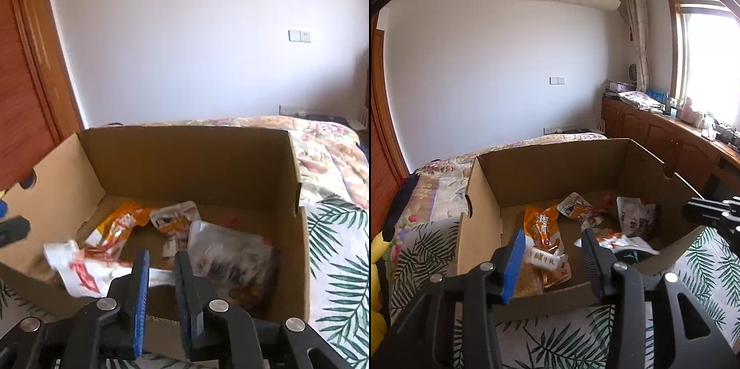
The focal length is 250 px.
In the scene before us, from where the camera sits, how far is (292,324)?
67 mm

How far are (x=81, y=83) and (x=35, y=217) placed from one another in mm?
2138

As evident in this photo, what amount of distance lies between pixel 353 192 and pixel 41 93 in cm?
141.6

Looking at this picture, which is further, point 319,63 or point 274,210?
point 319,63

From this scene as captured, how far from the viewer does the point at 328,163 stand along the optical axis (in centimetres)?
86.2

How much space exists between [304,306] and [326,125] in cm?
123.1

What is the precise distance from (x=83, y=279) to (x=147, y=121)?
212.4cm

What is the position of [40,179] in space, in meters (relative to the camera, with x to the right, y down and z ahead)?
(-0.187, -0.007, 0.287)

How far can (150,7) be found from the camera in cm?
153.7

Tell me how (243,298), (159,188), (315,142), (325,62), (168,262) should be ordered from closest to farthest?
1. (243,298)
2. (168,262)
3. (159,188)
4. (315,142)
5. (325,62)

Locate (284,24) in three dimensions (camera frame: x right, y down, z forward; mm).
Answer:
(751, -1152, 1438)

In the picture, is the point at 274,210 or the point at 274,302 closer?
the point at 274,302

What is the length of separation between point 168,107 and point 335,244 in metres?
1.941

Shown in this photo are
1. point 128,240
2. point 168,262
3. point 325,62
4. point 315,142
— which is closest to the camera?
point 168,262

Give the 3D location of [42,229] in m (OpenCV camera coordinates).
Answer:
(-0.185, 0.059, 0.285)

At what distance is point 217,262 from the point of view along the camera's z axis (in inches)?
8.83

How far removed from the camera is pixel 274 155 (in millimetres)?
291

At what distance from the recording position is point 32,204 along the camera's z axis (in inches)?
10.79

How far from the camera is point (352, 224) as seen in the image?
0.964 ft

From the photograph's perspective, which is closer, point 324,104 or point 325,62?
point 325,62

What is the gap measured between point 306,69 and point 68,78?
78.89 inches

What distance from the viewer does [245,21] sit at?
4.895 ft

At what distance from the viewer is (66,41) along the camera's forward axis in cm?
177.7
